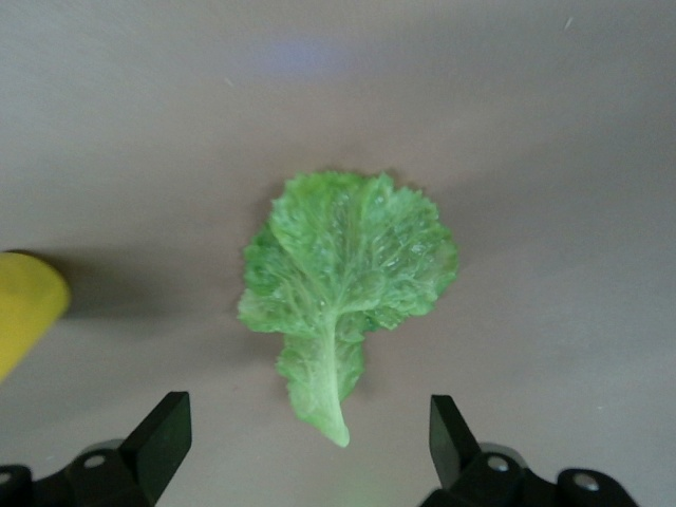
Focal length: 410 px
Relative to the yellow bottle located at (34, 290), is steering to the right a move away from or toward it?
away from
Which way in the image would the yellow bottle located at (34, 290) need to slide to cover the lettuce, left or right?
right
